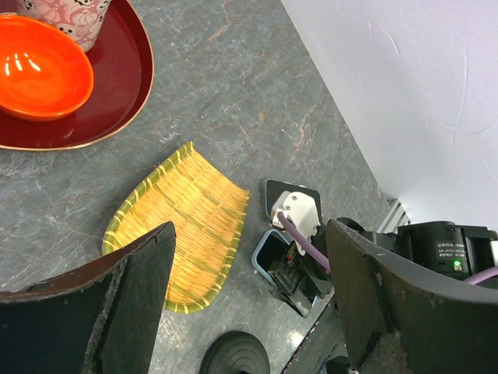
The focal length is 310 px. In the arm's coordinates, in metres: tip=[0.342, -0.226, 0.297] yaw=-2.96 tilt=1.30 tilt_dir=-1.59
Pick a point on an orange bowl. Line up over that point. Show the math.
Orange bowl: pixel (45, 69)
Spot straight below the gripper: (115, 271)
Gap right in the image ≈ -0.117 m
Gap up in the image ≈ 0.211 m
Image right, in the arm's axes = (cos(yaw), sin(yaw)) = (cos(-2.96), sin(-2.96)) = (-0.984, -0.181)
Image up, in the arm's axes = (-sin(yaw), cos(yaw)) = (0.181, -0.984)
Move = gap right * image right + gap up * image up = -0.117 * (-0.984, -0.181) + 0.211 * (0.181, -0.984) = (0.153, -0.186) m
Goal = tip + move = (0.342, -0.226) + (0.153, -0.186) = (0.495, -0.412) m
Distance to move = sqrt(0.153^2 + (-0.186)^2) = 0.241 m
Lined up before moving (within 0.02 m)? 0.241 >= 0.02, so no
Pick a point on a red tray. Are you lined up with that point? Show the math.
Red tray: pixel (121, 58)
Spot straight below the gripper: (115, 271)
Gap right in the image ≈ -0.039 m
Gap up in the image ≈ 0.292 m
Image right, in the arm's axes = (cos(yaw), sin(yaw)) = (cos(-2.96), sin(-2.96)) = (-0.984, -0.181)
Image up, in the arm's axes = (-sin(yaw), cos(yaw)) = (0.181, -0.984)
Move = gap right * image right + gap up * image up = -0.039 * (-0.984, -0.181) + 0.292 * (0.181, -0.984) = (0.091, -0.280) m
Goal = tip + move = (0.342, -0.226) + (0.091, -0.280) = (0.433, -0.506) m
Distance to move = sqrt(0.091^2 + (-0.280)^2) = 0.294 m
Lined up (within 0.02 m)? 0.294 >= 0.02, so no
